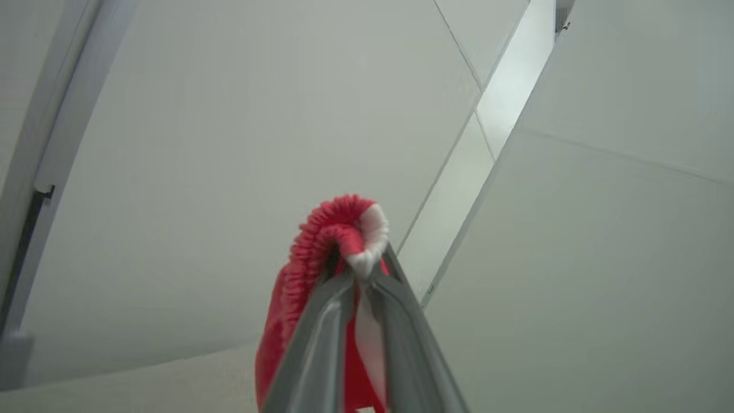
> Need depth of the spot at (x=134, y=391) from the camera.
11.7 inches
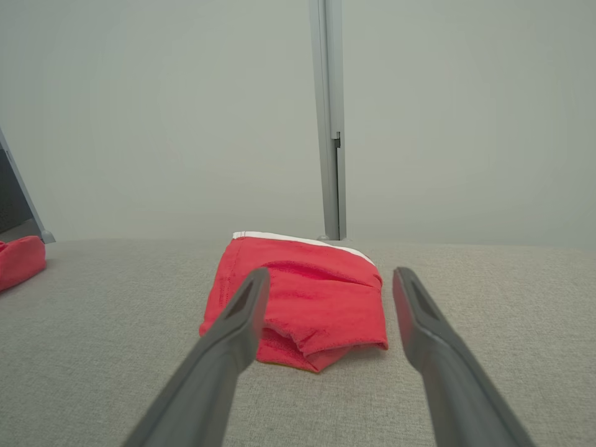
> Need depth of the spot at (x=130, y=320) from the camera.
12.4 inches
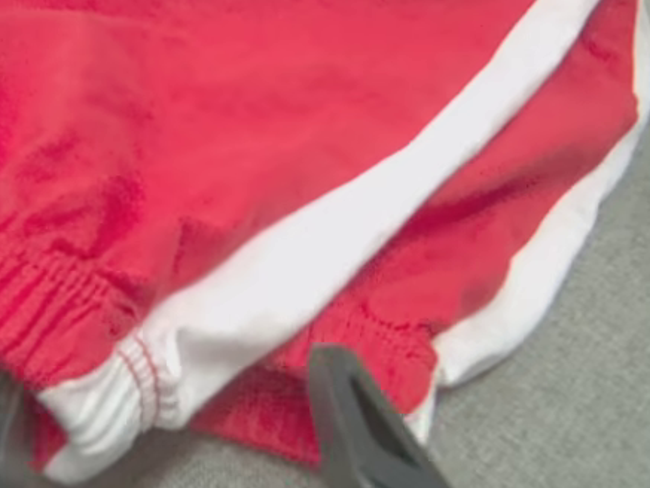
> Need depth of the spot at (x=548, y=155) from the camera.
8.6 inches
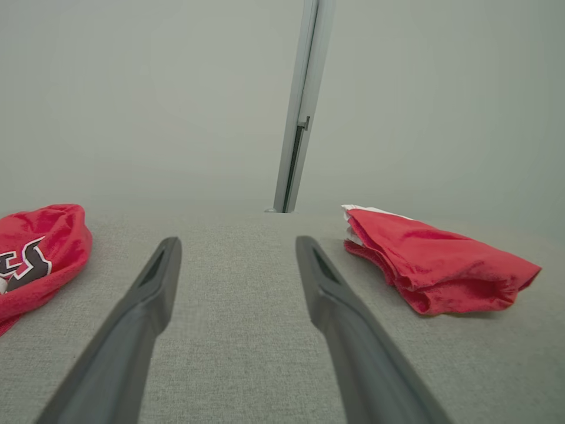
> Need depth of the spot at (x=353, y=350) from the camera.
2.6 inches
